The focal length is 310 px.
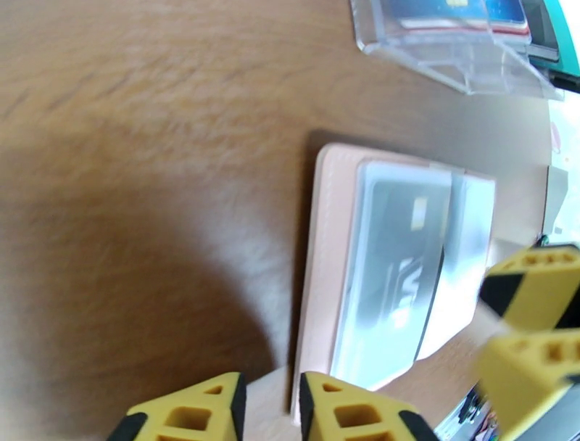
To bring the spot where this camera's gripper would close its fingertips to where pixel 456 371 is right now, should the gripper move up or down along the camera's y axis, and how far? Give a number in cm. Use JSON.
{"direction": "down", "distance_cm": 7.6}

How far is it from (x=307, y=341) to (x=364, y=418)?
34 mm

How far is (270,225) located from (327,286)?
2.6cm

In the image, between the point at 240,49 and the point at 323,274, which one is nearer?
the point at 240,49

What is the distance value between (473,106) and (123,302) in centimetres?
19.0

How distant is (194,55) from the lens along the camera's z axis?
0.210 feet

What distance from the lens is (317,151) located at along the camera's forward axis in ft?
0.288

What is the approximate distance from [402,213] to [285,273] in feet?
0.147

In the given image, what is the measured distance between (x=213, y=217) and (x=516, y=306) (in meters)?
0.133

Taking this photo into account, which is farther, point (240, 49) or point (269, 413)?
point (269, 413)

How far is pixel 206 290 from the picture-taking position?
0.079 m

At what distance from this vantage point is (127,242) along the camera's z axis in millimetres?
66

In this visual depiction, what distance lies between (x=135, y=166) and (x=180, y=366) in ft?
0.185

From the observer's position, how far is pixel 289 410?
0.106 meters

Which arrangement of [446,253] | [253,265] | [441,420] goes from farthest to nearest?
[441,420], [446,253], [253,265]

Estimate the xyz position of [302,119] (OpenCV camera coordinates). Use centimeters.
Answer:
(0.7, -3.1, 8.3)

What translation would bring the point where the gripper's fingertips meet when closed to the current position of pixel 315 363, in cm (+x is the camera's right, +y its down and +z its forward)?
(1.1, -0.2, 0.8)

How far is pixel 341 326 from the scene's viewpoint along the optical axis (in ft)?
0.318

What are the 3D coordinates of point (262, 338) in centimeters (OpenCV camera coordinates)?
(-0.5, 3.4, 9.2)

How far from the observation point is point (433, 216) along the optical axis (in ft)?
0.358

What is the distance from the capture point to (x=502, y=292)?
0.104 m

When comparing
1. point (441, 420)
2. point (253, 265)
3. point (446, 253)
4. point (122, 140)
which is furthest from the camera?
point (441, 420)

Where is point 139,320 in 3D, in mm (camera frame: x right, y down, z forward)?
(-36, 24, 70)

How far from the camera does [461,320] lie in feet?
0.542

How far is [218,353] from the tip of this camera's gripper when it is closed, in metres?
0.024

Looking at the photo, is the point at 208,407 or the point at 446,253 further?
the point at 446,253

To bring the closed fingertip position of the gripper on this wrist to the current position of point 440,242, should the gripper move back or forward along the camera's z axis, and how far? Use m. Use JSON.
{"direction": "forward", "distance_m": 0.028}
